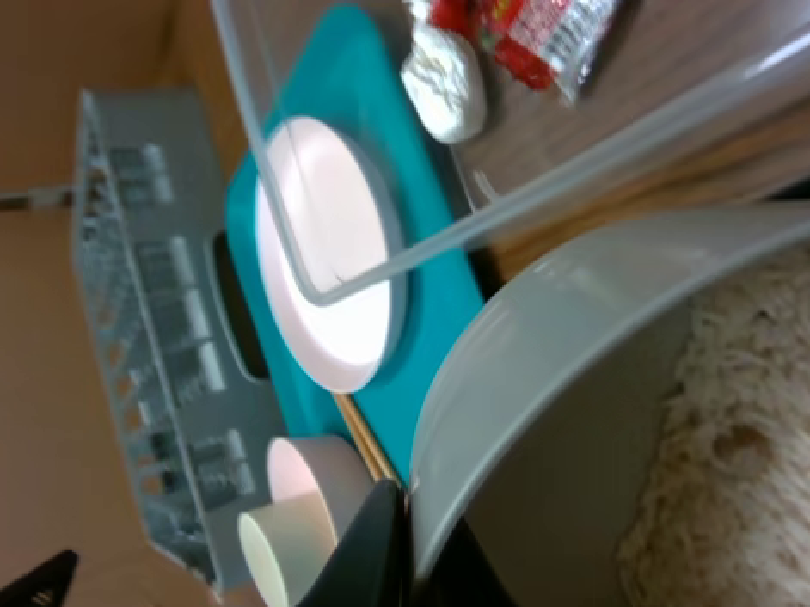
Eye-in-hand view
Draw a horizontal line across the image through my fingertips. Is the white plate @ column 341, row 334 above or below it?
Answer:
Above.
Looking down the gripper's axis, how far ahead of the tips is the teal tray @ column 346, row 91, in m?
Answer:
0.295 metres.
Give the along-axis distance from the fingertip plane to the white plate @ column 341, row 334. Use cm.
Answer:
28.5 centimetres.
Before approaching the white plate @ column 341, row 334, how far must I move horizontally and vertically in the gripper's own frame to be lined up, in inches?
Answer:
Left 2.0 inches, down 4.5 inches.
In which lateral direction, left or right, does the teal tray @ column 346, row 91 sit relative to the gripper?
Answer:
Left.
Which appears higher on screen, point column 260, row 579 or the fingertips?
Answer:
The fingertips.
